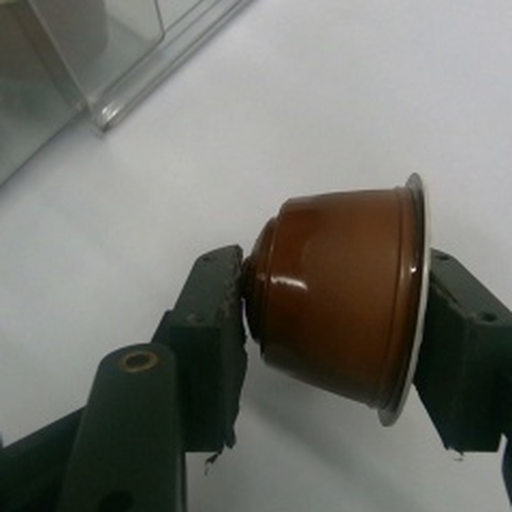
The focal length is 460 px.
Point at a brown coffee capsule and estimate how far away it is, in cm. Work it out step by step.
Pixel: (336, 263)
Edges: (336, 195), (336, 391)
Size in the image = 391 - 195 = 196 px
Physical size ~ 3.9 cm
Distance = focal length * physical size / size in the image = 460 * 3.9 / 196 = 9.2 cm
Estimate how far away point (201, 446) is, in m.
0.076
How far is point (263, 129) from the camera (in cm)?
16.5
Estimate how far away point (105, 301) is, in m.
0.144
